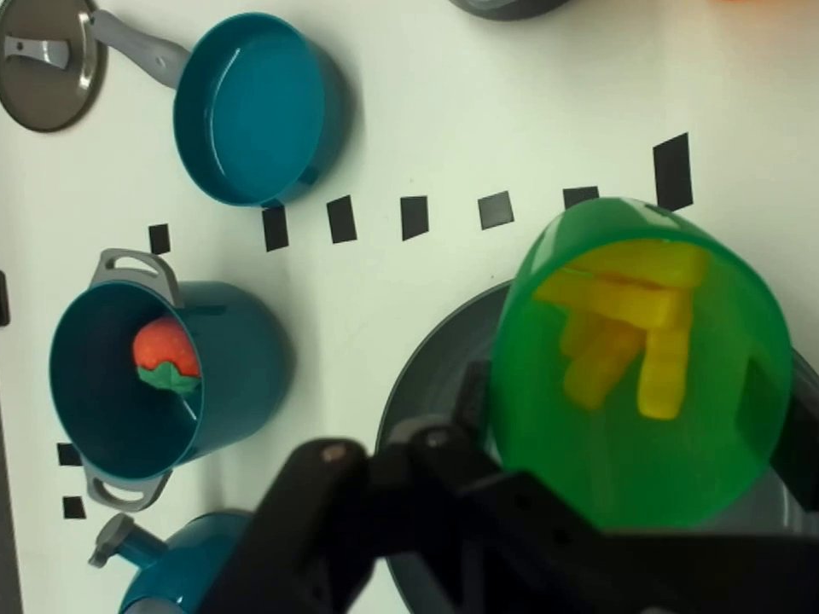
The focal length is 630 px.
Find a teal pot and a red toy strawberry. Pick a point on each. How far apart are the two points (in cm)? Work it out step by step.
Teal pot: pixel (246, 358), depth ~ 37.0 cm
Red toy strawberry: pixel (161, 343), depth ~ 38.0 cm
Gap across the image ~ 5.6 cm
Depth gap = 38.0 - 37.0 = 1.0 cm
Distance = sqrt(gap across the image**2 + depth gap**2) = sqrt(5.6**2 + 1.0**2) = 5.7 cm
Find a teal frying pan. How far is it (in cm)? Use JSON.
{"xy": [254, 112], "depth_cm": 39.8}
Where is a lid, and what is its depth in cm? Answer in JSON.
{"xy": [52, 81], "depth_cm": 44.8}
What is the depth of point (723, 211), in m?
0.313
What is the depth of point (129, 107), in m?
0.435
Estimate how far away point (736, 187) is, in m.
0.310
